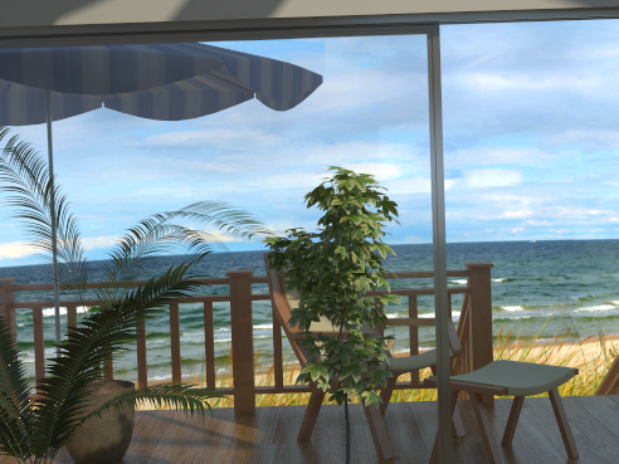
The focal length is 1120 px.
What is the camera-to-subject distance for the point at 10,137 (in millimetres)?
4537

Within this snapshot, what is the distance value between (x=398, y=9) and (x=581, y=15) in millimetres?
732

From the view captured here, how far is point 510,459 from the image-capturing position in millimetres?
5278

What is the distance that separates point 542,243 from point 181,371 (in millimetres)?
7082

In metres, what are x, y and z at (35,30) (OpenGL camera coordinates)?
(-1.08, 0.80, -4.43)

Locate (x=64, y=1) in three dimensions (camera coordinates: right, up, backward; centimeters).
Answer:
(-96, 90, -438)

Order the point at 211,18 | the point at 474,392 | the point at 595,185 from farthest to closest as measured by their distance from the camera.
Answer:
the point at 595,185 → the point at 474,392 → the point at 211,18

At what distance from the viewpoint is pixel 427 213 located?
4.53 m

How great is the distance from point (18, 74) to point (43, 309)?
0.96 m

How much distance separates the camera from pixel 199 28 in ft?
14.5

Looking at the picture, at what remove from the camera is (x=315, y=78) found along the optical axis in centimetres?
450

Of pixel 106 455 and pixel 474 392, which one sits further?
pixel 474 392

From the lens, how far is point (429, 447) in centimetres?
458

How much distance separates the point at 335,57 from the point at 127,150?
922 mm

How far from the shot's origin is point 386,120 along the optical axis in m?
4.51

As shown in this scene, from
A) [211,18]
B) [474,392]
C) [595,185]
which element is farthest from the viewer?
[595,185]

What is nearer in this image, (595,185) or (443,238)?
(443,238)

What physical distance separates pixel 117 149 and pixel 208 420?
46.0 inches

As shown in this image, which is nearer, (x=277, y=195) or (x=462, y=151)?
(x=277, y=195)

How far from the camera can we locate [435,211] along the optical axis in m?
4.51

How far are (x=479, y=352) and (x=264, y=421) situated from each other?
7.36 feet

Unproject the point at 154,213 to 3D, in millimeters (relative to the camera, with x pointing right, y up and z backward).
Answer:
(-631, 77, -4542)

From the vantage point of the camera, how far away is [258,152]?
14.8 feet
